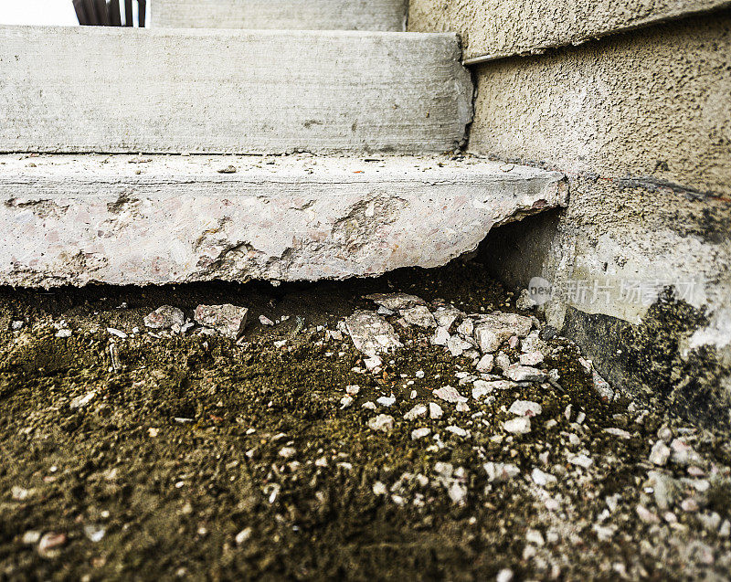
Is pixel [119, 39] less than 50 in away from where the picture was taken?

Yes

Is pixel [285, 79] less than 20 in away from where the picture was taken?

No

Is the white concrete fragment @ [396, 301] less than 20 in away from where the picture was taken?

No

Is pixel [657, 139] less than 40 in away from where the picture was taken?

Yes

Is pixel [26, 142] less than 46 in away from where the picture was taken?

Yes

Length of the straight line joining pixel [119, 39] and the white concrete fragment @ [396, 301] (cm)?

Just about 49.0 cm.

